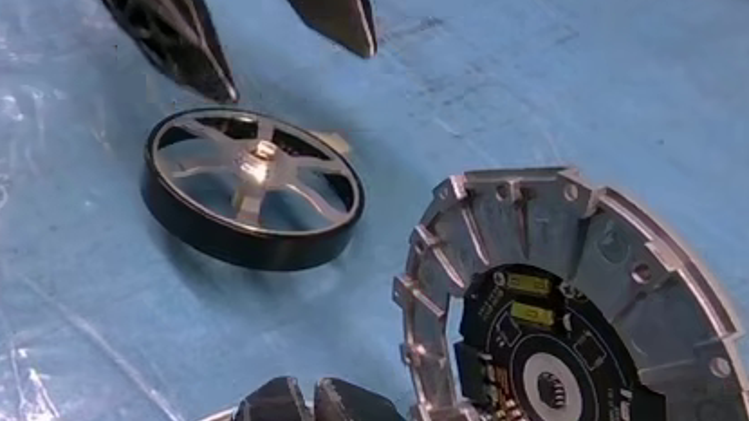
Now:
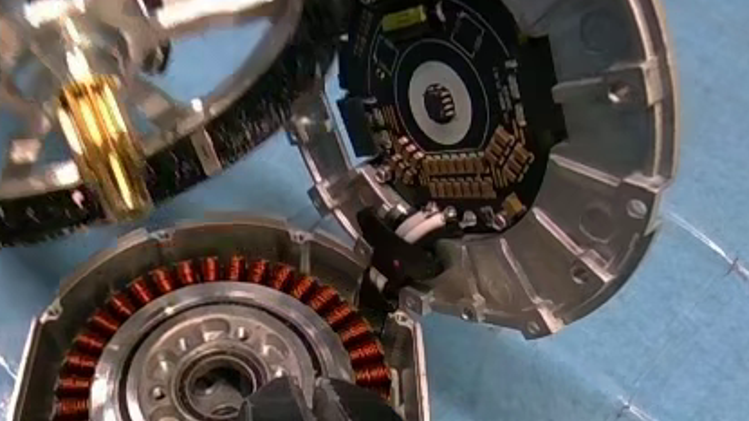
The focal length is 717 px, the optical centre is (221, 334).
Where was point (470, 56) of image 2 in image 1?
[588, 369]
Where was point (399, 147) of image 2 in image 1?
[505, 407]
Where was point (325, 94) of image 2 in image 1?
[445, 337]
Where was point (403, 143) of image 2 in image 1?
[509, 406]
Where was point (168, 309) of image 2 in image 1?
out of view
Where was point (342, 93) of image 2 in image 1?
[459, 338]
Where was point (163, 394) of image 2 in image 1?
out of view
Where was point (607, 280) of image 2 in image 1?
out of view
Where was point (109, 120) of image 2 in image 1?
moved
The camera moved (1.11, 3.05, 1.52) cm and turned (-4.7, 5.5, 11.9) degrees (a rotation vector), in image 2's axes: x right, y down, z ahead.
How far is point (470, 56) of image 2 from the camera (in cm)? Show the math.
In image 1: (588, 369)
Lens distortion: small
Corrected for the turn = (588, 369) rotated by (4.7, -5.5, -11.9) degrees = (500, 244)
Shift in y = 244 − 56 = 188 px
Pixels from centre = 244 − 334 = -90 px
Depth = (focal length × move down − pixels from centre × move ahead) / shift = (717 × 3.05 − (-90) × 1.52) / 188 = (2186.85 − (-136.8)) / 188 = 2323.65 / 188 = 12.4 cm
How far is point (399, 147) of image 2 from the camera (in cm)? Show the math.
In image 1: (505, 407)
Lens distortion: small
Corrected for the turn = (505, 407) rotated by (4.7, -5.5, -11.9) degrees = (431, 296)
Shift in y = 296 − 147 = 149 px
Pixels from centre = 296 − 334 = -38 px
Depth = (focal length × move down − pixels from centre × move ahead) / shift = (717 × 3.05 − (-38) × 1.52) / 149 = (2186.85 − (-57.76)) / 149 = 2244.61 / 149 = 15.1 cm
